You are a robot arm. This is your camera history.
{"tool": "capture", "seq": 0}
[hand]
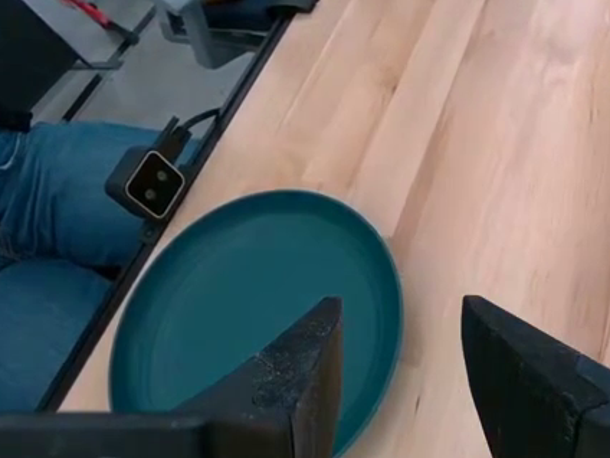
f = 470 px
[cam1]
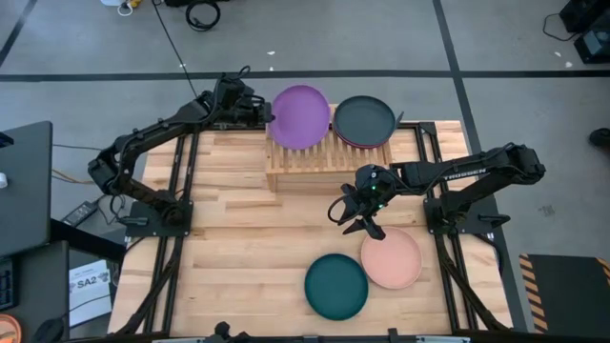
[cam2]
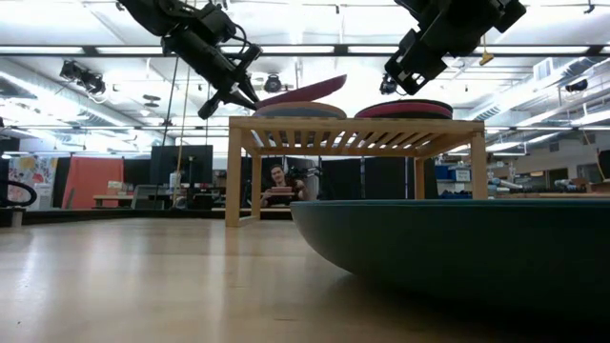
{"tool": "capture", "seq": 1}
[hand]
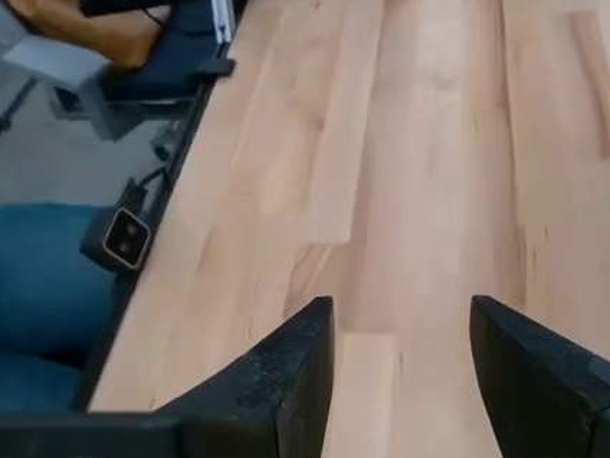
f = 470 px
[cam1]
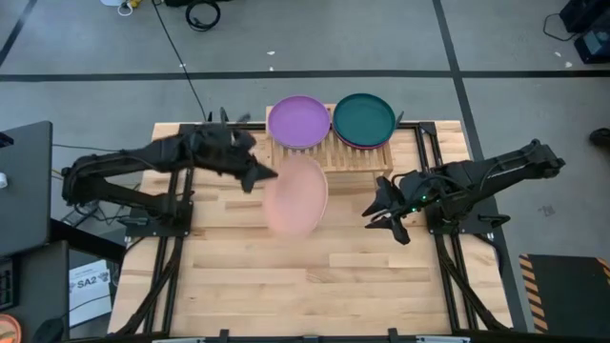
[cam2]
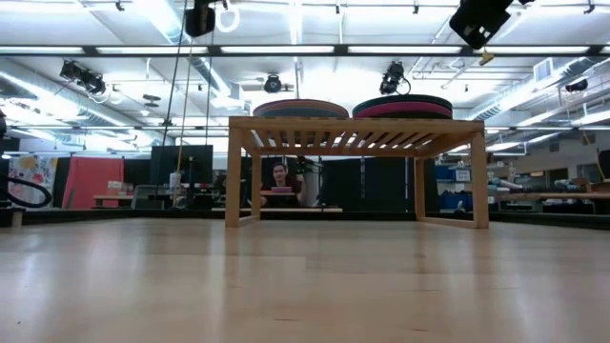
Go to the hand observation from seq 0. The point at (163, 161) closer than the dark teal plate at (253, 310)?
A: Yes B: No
B
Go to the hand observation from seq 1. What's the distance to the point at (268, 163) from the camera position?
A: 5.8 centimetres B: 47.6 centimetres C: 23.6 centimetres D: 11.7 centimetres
B
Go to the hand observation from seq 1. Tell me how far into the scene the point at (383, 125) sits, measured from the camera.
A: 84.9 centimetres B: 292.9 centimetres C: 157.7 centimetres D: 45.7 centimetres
D
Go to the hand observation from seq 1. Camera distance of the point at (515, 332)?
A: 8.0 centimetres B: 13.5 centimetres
A
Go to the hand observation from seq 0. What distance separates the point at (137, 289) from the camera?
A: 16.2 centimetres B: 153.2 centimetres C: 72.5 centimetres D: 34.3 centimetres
D
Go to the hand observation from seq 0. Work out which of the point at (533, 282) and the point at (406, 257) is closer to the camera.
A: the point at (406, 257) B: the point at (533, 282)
B
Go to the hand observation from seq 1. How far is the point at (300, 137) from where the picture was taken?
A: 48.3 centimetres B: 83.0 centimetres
A
